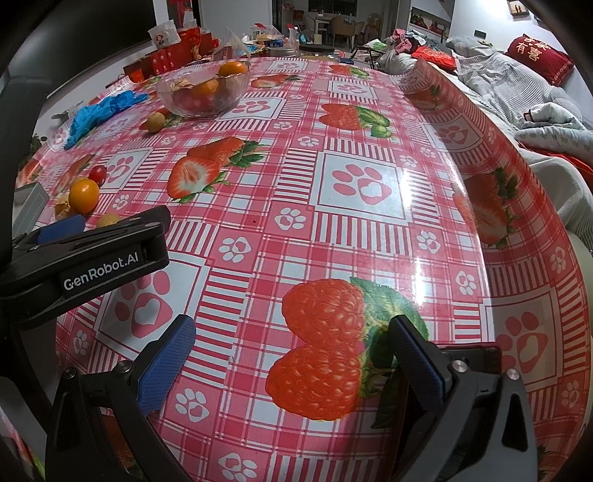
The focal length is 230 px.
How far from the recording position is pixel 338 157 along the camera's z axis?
0.182 meters

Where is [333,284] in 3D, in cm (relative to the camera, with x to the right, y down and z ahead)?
(2.4, 1.7, 12.4)

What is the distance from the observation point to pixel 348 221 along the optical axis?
0.480ft

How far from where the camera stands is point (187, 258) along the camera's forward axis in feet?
0.432

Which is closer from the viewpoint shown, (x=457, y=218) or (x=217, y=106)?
(x=457, y=218)

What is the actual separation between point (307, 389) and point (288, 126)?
227 millimetres

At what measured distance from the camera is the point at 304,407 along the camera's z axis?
91mm

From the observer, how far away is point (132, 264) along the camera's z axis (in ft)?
0.260

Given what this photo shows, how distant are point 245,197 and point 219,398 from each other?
13.0cm

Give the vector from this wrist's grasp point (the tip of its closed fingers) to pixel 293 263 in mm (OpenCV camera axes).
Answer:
(1, -31, 2)

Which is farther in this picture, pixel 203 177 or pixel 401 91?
pixel 401 91

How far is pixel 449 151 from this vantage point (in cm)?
19.4

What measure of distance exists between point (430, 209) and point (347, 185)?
2.74 inches

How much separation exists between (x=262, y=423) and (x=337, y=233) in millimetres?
118

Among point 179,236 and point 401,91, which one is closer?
point 179,236

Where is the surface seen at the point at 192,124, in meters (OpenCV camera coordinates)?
(-0.117, -0.154, 0.223)

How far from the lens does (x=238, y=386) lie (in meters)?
0.096

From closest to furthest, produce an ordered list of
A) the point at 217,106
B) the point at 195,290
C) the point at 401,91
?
the point at 195,290
the point at 217,106
the point at 401,91

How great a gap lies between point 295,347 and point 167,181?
166 mm

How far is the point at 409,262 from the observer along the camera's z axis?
0.131 metres

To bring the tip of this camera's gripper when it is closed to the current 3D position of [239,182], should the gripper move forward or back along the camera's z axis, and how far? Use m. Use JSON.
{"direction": "forward", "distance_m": 0.037}

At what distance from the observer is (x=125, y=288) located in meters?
0.120

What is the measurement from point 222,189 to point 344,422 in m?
0.169

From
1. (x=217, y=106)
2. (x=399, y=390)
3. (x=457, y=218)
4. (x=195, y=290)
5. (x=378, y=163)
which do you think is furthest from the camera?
(x=217, y=106)

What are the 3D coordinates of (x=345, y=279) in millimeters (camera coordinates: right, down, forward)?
(31, 15, 125)

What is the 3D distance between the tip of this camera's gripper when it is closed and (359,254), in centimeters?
5.4

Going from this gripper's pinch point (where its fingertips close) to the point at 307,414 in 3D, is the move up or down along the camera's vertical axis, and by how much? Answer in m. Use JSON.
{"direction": "down", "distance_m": 0.041}
